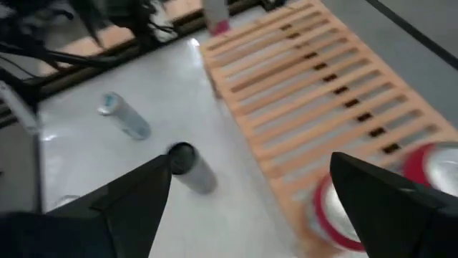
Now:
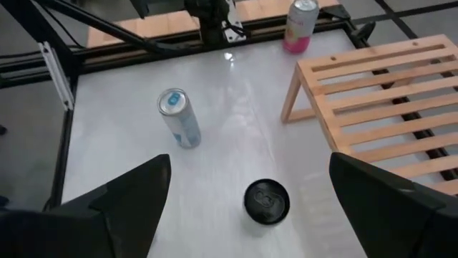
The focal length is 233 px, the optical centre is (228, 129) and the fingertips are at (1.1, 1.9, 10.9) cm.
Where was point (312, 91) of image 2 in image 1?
[209, 67]
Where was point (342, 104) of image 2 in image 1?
[232, 71]
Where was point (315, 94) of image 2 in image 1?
[212, 68]
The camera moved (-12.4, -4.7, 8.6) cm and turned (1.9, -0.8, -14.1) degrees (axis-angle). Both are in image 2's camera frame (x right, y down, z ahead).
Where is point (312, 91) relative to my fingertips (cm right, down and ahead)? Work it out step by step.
In image 1: (209, 67)
Lens distortion: small
With the camera's turn undone = (209, 67) rotated by (-1.9, 0.8, 14.1) degrees = (227, 73)
Disparity in x = 227 - 312 = -85 px
Pixels from centre = 227 - 228 = -1 px
Depth = (focal length * move right - pixels from centre * move ahead) / disparity = (233 * (-12.4) - (-1) * 8.6) / (-85) = (-2889.2 - (-8.6)) / (-85) = -2880.6 / (-85) = 33.9 cm
Right of the camera = (x - centre x) * depth / focal length = (312 - 228) * 33.9 / 233 = 12.2 cm
Down from the camera = (y - centre y) * depth / focal length = (91 - 129) * 33.9 / 233 = -5.5 cm
From the fingertips = (right, down, depth) - fingertips = (12.2, -5.5, 33.9) - (1.1, 1.9, 10.9) = (11.1, -7.4, 23.0) cm
Would closing now pinch that exact spot? no
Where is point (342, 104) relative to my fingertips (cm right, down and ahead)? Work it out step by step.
In image 1: (232, 71)
Lens distortion: small
With the camera's turn undone = (232, 71) rotated by (-1.9, 0.8, 14.1) degrees = (248, 82)
Disparity in x = 248 - 342 = -94 px
Pixels from centre = 248 - 228 = 20 px
Depth = (focal length * move right - pixels from centre * move ahead) / disparity = (233 * (-12.4) - 20 * 8.6) / (-94) = (-2889.2 - 172) / (-94) = -3061.2 / (-94) = 32.6 cm
Right of the camera = (x - centre x) * depth / focal length = (342 - 228) * 32.6 / 233 = 16.0 cm
Down from the camera = (y - centre y) * depth / focal length = (104 - 129) * 32.6 / 233 = -3.5 cm
From the fingertips = (right, down, depth) - fingertips = (16.0, -3.5, 32.6) - (1.1, 1.9, 10.9) = (14.9, -5.4, 21.7) cm
Would closing now pinch that exact spot? no
